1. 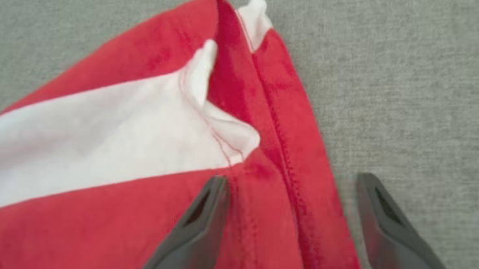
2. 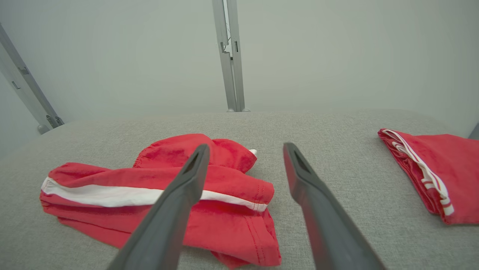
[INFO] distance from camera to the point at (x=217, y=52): 0.685 m.
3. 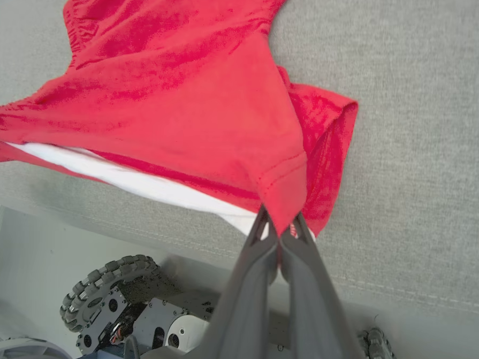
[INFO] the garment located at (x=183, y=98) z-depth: 0.215 m.
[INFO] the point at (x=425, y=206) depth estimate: 0.146 m.
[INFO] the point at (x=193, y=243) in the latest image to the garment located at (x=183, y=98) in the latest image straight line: 0.116 m.
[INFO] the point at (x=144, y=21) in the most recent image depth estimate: 0.237 m.
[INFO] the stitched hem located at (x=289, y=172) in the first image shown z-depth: 0.104 m.
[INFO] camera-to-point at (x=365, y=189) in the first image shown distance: 0.092 m.
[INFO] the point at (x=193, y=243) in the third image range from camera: 0.217 m.
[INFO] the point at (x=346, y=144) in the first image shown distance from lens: 0.107 m.
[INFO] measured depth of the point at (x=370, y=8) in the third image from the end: 0.126 m.
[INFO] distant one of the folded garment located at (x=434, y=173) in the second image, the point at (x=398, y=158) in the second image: The point at (x=398, y=158) in the second image.
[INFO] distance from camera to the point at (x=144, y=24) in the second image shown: 0.667 m.
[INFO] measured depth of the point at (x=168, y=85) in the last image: 0.224 m.
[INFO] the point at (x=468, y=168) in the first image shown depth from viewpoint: 0.093 m.
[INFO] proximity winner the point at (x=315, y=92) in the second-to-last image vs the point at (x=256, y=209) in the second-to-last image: The point at (x=256, y=209) in the second-to-last image.
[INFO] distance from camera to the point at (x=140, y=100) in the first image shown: 0.124 m.
